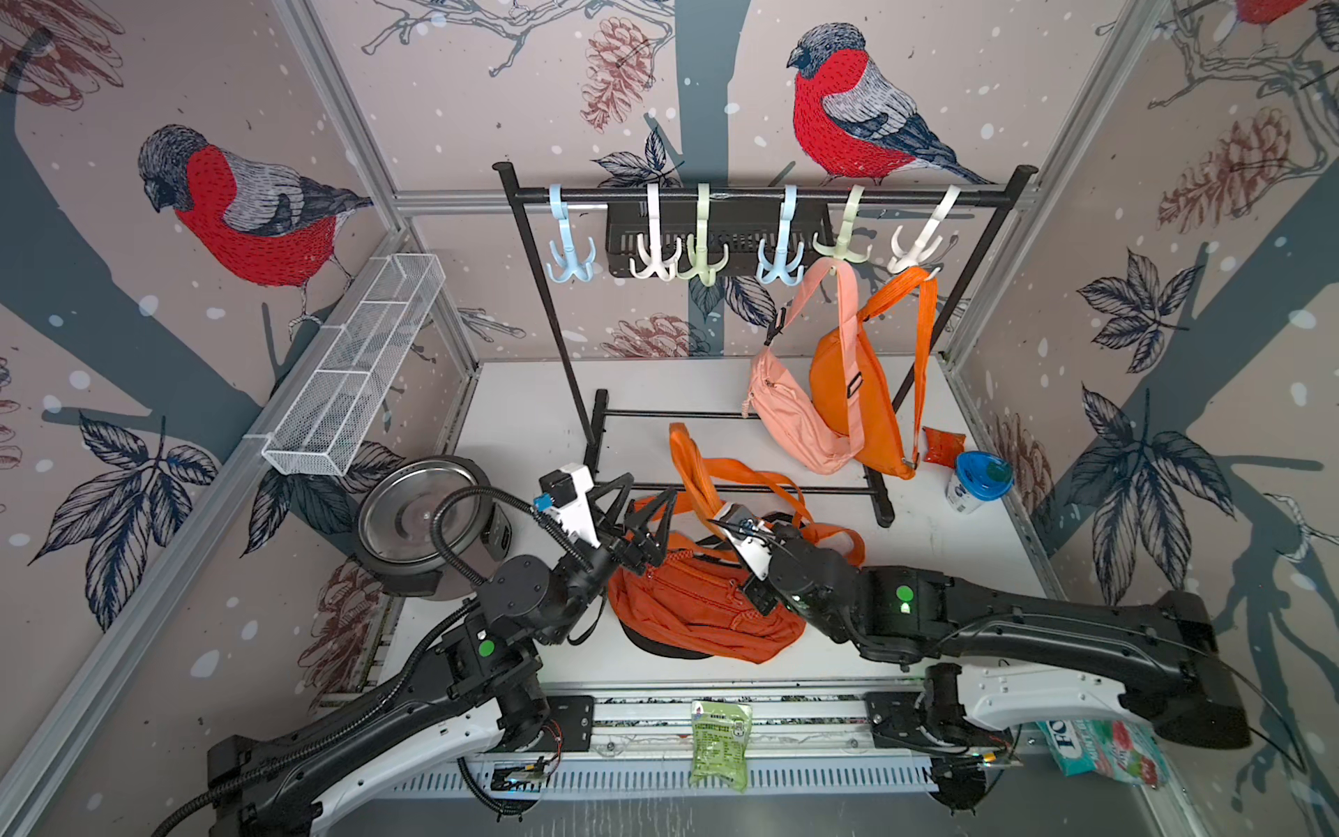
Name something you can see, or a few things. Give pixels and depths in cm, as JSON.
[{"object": "green snack packet", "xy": [721, 730], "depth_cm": 73.1}, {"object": "aluminium base rail", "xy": [807, 739], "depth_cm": 73.5}, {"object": "white wire mesh basket", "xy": [365, 347], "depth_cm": 82.5}]
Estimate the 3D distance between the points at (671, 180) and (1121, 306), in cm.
75.4
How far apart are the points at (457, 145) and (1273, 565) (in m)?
1.284
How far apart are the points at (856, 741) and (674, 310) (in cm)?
87.9
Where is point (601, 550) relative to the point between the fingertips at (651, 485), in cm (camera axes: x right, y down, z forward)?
-5.2, 6.2, -6.7
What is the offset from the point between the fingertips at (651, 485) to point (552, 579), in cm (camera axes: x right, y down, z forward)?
-8.6, 6.8, -14.5
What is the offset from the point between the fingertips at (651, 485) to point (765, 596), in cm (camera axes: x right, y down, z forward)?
13.9, 13.1, -1.8
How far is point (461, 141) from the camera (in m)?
0.905
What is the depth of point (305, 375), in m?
0.716
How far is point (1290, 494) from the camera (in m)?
0.545
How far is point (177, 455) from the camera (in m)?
0.572
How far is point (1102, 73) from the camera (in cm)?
78.5
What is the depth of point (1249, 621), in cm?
59.1
